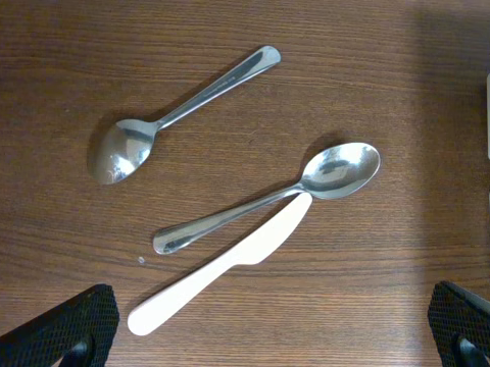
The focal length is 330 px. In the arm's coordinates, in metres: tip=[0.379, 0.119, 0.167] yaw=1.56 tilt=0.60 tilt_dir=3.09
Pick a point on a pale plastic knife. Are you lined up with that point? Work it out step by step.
Pale plastic knife: pixel (250, 251)
Going straight down, the gripper lands at: (268, 255)
Gap right in the image ~ -0.015 m
Gap up in the image ~ 0.004 m
Image right, in the arm's axes = (cos(yaw), sin(yaw)) = (cos(1.56), sin(1.56)) = (0.011, 1.000)
Image up, in the arm's axes = (-sin(yaw), cos(yaw)) = (-1.000, 0.011)
Move = gap right * image right + gap up * image up = -0.015 * (0.011, 1.000) + 0.004 * (-1.000, 0.011) = (-0.004, -0.015) m
Goal = tip + move = (0.379, 0.119) + (-0.004, -0.015) = (0.375, 0.104) m
Distance to move = sqrt((-0.004)**2 + (-0.015)**2) = 0.016 m
Lined up (within 0.02 m)? 0.016 < 0.02, so yes
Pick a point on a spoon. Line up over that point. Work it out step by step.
Spoon: pixel (343, 167)
Going straight down, the gripper lands at: (268, 255)
Gap right in the image ~ 0.062 m
Gap up in the image ~ 0.073 m
Image right, in the arm's axes = (cos(yaw), sin(yaw)) = (cos(1.56), sin(1.56)) = (0.011, 1.000)
Image up, in the arm's axes = (-sin(yaw), cos(yaw)) = (-1.000, 0.011)
Move = gap right * image right + gap up * image up = 0.062 * (0.011, 1.000) + 0.073 * (-1.000, 0.011) = (-0.072, 0.063) m
Goal = tip + move = (0.379, 0.119) + (-0.072, 0.063) = (0.307, 0.182) m
Distance to move = sqrt((-0.072)**2 + 0.063**2) = 0.096 m
Lined up to begin with (within 0.02 m)? 0.096 >= 0.02, so no
